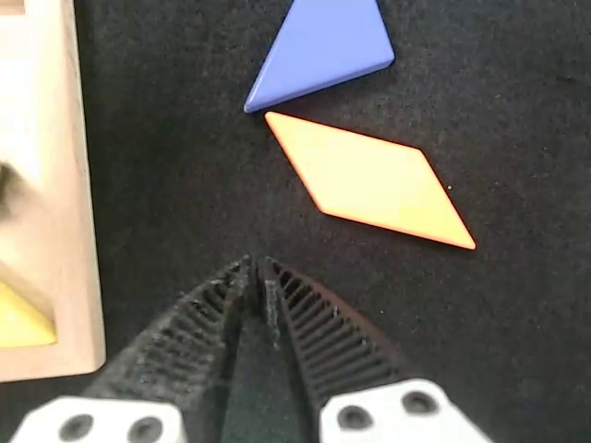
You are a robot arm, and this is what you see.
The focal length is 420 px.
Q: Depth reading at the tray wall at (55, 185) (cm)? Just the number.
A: 13.1
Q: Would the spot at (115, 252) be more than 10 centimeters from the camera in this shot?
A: Yes
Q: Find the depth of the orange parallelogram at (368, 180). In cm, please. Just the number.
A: 13.0
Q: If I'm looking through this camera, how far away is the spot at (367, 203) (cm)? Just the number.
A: 13.0
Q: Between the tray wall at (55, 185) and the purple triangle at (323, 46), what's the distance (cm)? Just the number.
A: 9.4
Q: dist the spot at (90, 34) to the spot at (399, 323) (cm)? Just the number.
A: 13.8
